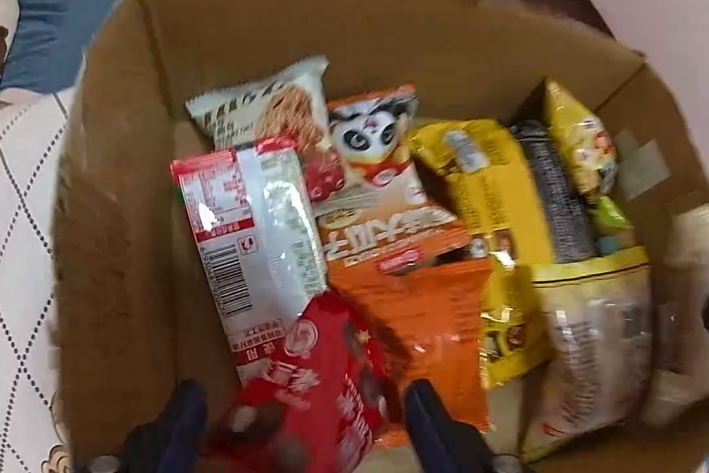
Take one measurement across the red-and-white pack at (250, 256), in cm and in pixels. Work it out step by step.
Real size ≈ 5.6 cm
Edges: (205, 272), (317, 235)
Apparent size = √((317 − 205)² + (272 − 235)²) = 118 px
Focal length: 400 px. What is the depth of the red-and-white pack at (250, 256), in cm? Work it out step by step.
Distance from the camera = focal length × real size ÷ apparent size = 400 × 5.6 ÷ 118 = 19.0 cm
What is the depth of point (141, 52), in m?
0.160
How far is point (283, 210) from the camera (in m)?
0.190
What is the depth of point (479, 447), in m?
0.081
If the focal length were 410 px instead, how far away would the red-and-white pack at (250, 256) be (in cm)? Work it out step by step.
Distance from the camera = focal length × real size ÷ apparent size = 410 × 5.6 ÷ 118 = 19.5 cm
